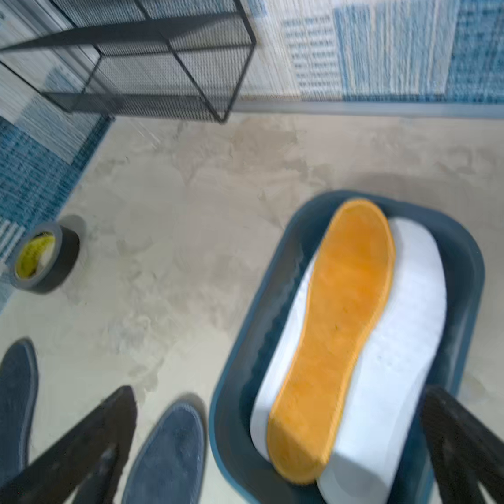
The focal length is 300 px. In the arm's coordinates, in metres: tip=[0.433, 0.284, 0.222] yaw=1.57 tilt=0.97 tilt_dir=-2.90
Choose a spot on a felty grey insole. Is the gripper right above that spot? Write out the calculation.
Felty grey insole: at (166, 473)
Where the gripper would land: (355, 401)
Error right in the picture: about -0.193 m
Error up in the picture: about -0.063 m
Picture right, in the arm's axes = (cos(yaw), sin(yaw)) = (cos(1.57), sin(1.57)) = (0.001, 1.000)
Picture up, in the arm's axes = (-sin(yaw), cos(yaw)) = (-1.000, 0.001)
Move = error right * picture right + error up * picture up = -0.193 * (0.001, 1.000) + (-0.063) * (-1.000, 0.001) = (0.063, -0.193) m
New position = tip + move = (0.433, 0.284) + (0.063, -0.193) = (0.496, 0.091) m
Length of the move = sqrt(0.063^2 + (-0.193)^2) = 0.203 m
Lined up (within 0.02 m)? 0.203 >= 0.02, so no
